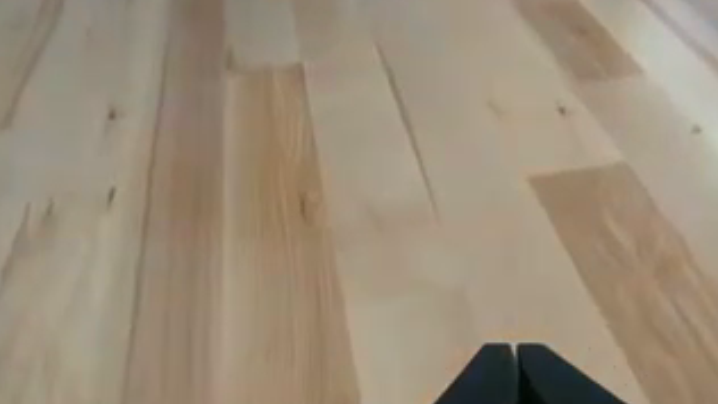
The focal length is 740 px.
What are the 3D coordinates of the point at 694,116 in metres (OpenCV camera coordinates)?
(0.163, -0.042, 0.345)

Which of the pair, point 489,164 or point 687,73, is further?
point 687,73

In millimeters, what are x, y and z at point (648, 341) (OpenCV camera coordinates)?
(98, 47, 237)

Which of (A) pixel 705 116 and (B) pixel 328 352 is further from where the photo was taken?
(A) pixel 705 116

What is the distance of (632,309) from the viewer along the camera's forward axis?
0.250 m

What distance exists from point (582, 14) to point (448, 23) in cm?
8.3

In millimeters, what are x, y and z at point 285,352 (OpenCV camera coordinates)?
(-25, 52, 257)

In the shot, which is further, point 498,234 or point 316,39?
point 316,39

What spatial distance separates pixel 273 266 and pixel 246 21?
0.248 meters

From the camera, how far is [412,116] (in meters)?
0.376

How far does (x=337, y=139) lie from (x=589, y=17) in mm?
192

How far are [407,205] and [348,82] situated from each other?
0.119m

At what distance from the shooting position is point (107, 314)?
28.6cm

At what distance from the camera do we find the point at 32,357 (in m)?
0.272

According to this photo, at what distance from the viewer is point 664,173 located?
0.311m

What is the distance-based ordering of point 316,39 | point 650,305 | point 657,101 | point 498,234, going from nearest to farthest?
point 650,305
point 498,234
point 657,101
point 316,39

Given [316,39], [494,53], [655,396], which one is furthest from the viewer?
[316,39]

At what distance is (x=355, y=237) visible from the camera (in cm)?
30.4

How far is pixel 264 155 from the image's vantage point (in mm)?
363

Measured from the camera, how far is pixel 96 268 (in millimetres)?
309

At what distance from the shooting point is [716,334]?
0.235 m

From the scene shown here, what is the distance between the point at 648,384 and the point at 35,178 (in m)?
0.294

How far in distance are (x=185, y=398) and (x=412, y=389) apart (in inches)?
2.96
